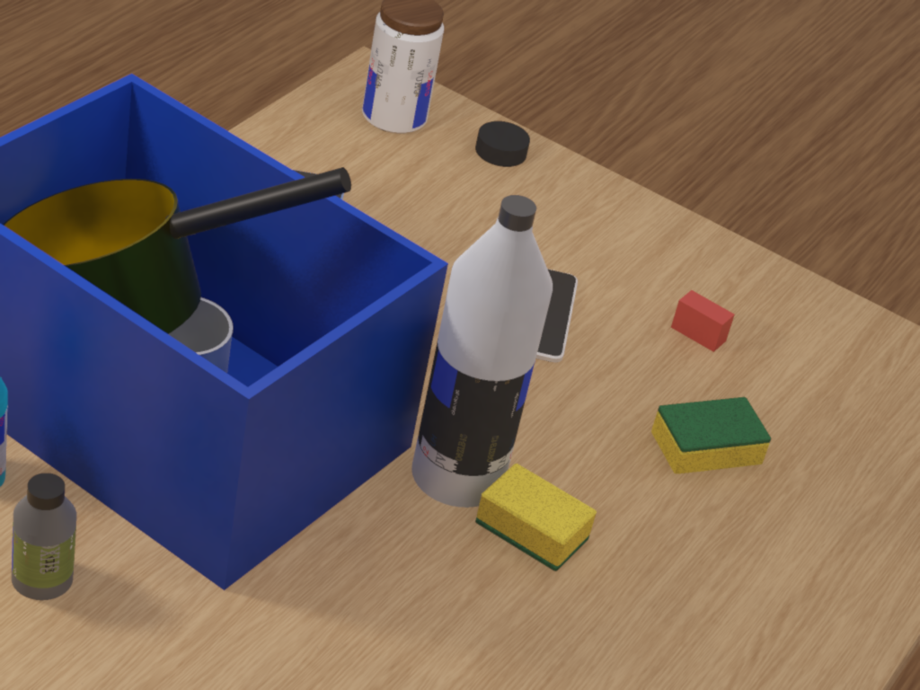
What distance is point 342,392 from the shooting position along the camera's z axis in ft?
5.557

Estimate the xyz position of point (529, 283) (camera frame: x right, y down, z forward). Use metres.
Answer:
(0.059, -0.052, 1.680)

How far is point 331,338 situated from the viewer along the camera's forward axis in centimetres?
163.4

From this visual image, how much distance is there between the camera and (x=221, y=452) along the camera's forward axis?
1.615 metres

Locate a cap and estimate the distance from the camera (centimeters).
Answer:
[502,144], 225.1 centimeters

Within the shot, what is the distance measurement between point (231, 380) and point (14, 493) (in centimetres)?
28.9

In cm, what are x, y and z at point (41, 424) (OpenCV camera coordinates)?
(-36.8, 7.0, 175.8)

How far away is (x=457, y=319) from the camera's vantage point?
5.592 ft

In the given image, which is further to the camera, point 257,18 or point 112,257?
point 257,18

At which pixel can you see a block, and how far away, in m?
(703,321), 2.051 m

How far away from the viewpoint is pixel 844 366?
6.821 ft

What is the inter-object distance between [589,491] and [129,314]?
1.611ft

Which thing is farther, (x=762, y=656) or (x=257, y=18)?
(x=257, y=18)

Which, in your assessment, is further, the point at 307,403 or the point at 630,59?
the point at 630,59

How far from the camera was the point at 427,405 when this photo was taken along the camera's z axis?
179.1 centimetres

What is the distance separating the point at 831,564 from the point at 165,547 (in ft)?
2.002

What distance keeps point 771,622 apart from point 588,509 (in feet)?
0.624

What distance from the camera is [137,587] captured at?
168.8 cm

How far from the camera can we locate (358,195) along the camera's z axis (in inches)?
85.40
